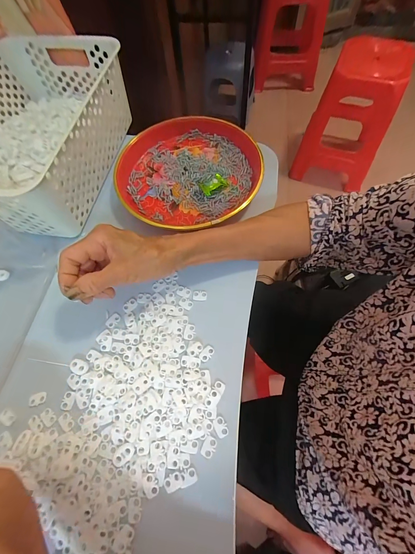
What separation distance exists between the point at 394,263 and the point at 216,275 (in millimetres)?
217

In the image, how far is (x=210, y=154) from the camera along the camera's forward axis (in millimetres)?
424

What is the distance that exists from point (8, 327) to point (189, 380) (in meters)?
0.240

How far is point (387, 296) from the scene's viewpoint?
0.301 m

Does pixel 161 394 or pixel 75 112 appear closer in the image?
pixel 161 394

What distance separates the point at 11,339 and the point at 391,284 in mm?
459

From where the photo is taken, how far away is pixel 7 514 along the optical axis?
6.97 inches

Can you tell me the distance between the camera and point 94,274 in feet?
0.832

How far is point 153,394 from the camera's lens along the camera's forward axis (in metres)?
0.271

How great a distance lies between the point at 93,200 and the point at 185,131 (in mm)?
200

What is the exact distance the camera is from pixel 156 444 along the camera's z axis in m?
0.251

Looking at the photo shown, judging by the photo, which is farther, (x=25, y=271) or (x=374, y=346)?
(x=25, y=271)

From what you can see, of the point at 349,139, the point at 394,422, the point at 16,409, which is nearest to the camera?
the point at 394,422

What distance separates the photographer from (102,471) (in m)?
0.245

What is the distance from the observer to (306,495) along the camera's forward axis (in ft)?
1.120

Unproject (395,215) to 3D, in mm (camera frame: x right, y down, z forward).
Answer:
(192, -63, 258)

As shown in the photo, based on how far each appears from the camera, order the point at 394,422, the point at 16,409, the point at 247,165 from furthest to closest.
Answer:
the point at 247,165 → the point at 16,409 → the point at 394,422

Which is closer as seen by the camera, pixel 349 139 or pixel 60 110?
pixel 60 110

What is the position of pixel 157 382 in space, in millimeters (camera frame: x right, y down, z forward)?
(-54, 115, 277)

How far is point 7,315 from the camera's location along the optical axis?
325 mm

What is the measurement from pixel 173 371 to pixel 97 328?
11.3 centimetres

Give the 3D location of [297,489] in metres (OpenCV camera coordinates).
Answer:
(0.129, 0.303, 0.361)

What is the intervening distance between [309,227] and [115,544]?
14.32 inches
